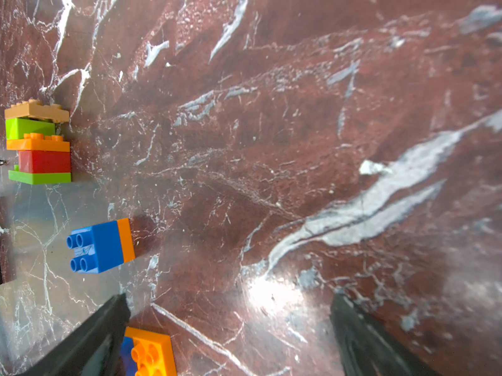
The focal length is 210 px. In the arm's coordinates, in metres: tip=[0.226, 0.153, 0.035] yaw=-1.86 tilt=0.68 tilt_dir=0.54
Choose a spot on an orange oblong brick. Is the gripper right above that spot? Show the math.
Orange oblong brick: at (35, 141)
Spot straight below the gripper: (254, 280)
Error right in the image ≈ -0.202 m
Error up in the image ≈ 0.084 m
Image right, in the arm's axes = (cos(yaw), sin(yaw)) = (cos(-1.86), sin(-1.86)) = (-0.285, -0.958)
Image up, in the arm's axes = (-sin(yaw), cos(yaw)) = (0.958, -0.285)
Move = error right × image right + error up × image up = -0.202 × (-0.285, -0.958) + 0.084 × (0.958, -0.285) = (0.138, 0.170) m
New position = tip + move = (0.226, 0.153) + (0.138, 0.170) = (0.364, 0.323) m
Length of the move = √(0.138² + 0.170²) = 0.219 m
Lined up (within 0.02 m)? 0.219 ≥ 0.02, so no
